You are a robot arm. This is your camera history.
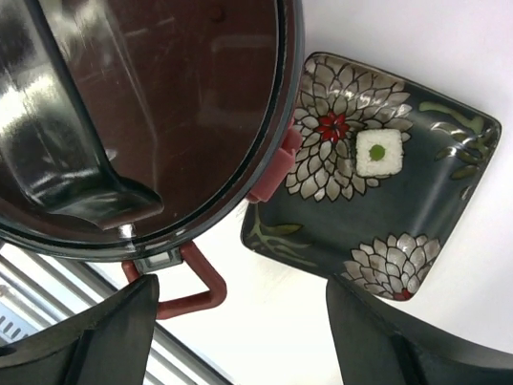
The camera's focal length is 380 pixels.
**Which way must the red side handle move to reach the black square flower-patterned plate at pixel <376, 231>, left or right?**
Right

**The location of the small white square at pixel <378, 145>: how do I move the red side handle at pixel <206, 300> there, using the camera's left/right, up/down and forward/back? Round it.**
Right by 13 centimeters, up by 10 centimeters and forward by 18 centimeters

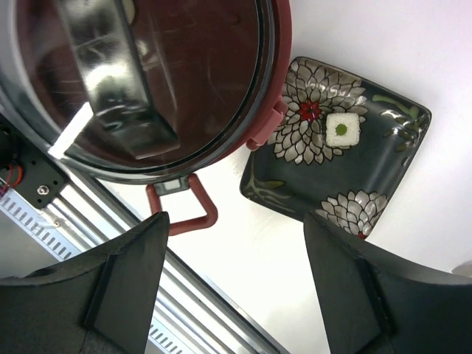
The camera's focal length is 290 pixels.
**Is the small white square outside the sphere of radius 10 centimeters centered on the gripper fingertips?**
Yes

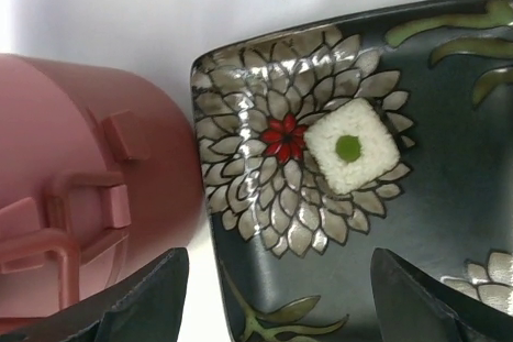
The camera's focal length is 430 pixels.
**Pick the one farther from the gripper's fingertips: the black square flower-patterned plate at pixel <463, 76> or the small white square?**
The black square flower-patterned plate

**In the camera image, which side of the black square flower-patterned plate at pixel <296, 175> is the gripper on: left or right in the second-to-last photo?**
Left

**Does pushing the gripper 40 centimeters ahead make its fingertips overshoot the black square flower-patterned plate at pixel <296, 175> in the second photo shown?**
Yes

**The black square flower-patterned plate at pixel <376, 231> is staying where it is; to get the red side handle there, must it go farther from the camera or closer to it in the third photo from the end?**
Farther

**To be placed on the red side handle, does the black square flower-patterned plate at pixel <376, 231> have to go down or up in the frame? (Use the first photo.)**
Down

